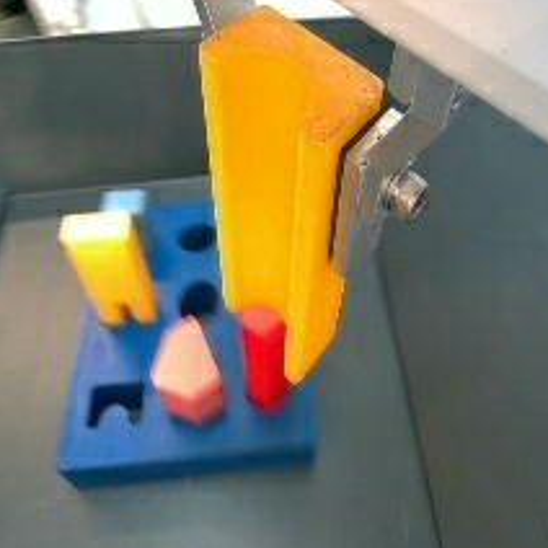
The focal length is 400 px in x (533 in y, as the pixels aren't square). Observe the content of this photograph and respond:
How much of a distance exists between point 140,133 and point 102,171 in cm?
7.5

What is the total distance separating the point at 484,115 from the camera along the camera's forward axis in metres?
0.433

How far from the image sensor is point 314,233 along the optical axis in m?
0.120

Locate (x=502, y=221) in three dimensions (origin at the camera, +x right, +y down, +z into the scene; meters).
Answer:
(0.221, -0.038, 0.385)

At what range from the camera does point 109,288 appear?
37.5 cm

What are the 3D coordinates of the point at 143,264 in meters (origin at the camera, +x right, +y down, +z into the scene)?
(-0.122, -0.006, 0.377)

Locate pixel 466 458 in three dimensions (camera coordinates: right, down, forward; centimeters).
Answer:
(17.2, 12.4, 35.7)

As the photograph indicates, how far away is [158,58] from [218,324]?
260 millimetres

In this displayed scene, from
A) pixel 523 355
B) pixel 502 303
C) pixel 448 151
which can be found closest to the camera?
pixel 523 355

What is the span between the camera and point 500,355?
357 mm

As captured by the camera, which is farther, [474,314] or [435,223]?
[435,223]

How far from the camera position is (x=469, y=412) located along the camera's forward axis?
0.366 meters

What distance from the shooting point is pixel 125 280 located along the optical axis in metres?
0.369

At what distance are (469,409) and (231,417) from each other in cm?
21.7

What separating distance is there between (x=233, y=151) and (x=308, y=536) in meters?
0.318

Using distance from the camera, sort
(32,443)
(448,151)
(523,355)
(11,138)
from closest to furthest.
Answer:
(523,355) < (32,443) < (448,151) < (11,138)

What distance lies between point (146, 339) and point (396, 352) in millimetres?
269

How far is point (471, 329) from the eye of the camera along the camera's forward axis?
383 millimetres

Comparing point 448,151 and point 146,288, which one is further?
point 448,151

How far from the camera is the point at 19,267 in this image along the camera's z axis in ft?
1.655

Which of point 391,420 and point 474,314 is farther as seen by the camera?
point 391,420

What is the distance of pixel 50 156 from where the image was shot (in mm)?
537

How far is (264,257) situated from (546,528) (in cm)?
29.1
